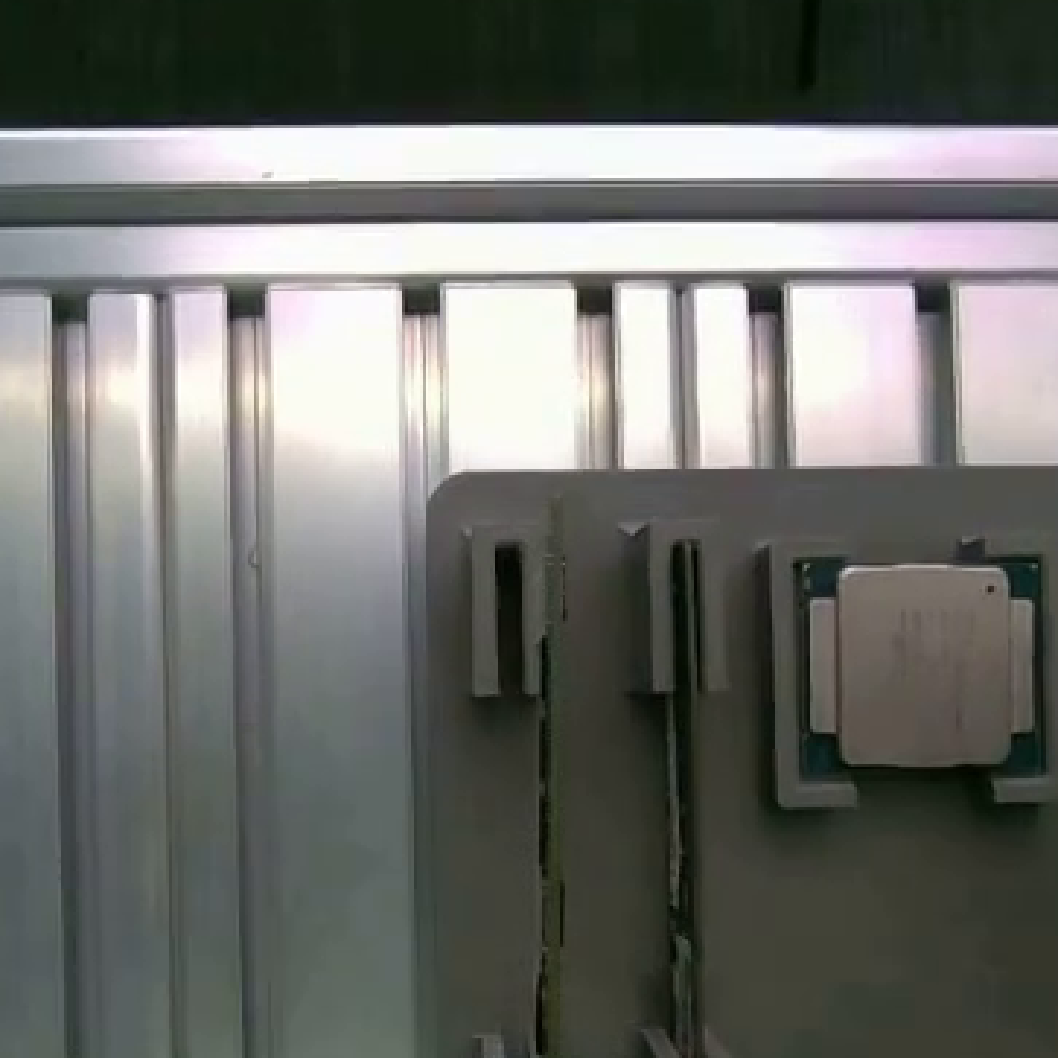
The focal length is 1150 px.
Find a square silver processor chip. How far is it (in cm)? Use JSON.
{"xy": [934, 683], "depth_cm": 24.4}
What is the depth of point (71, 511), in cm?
25.9
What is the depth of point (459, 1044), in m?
0.254
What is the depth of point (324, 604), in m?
0.260
